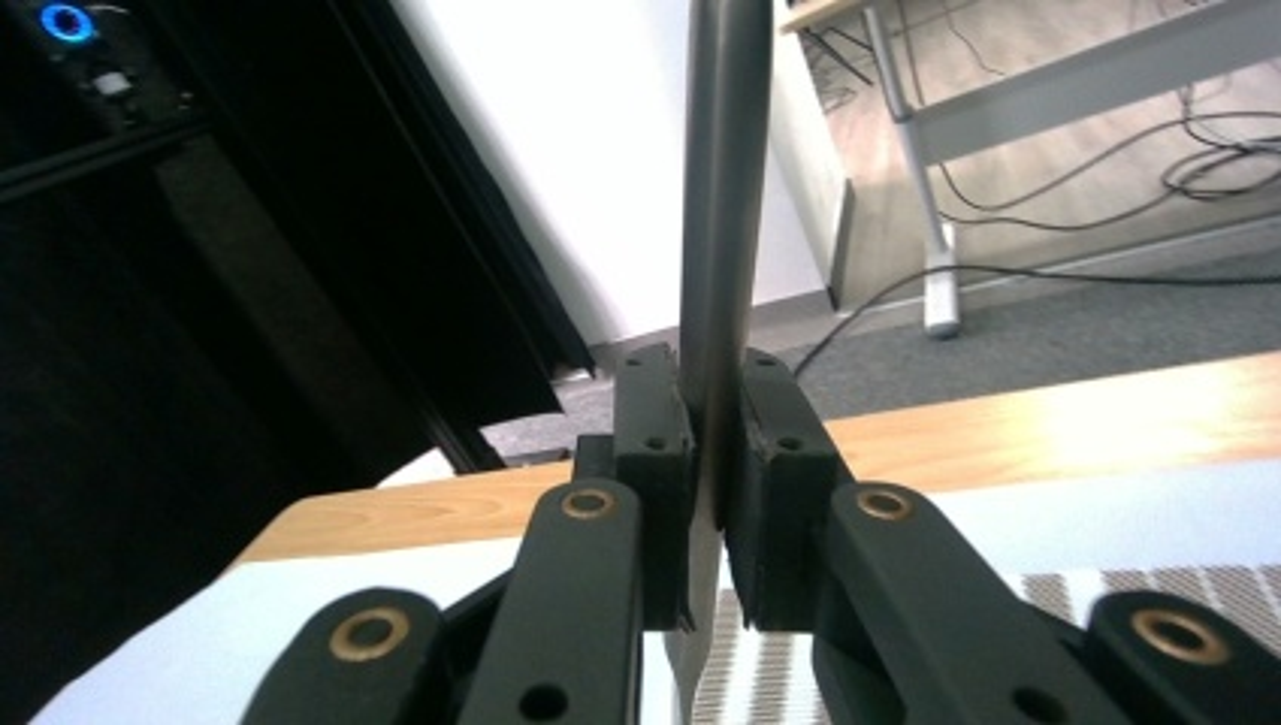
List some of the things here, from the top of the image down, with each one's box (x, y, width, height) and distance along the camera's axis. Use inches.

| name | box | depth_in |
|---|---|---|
| gray metal table leg | [864, 6, 97, 332] | 60.3 |
| striped woven placemat | [695, 565, 586, 160] | 9.3 |

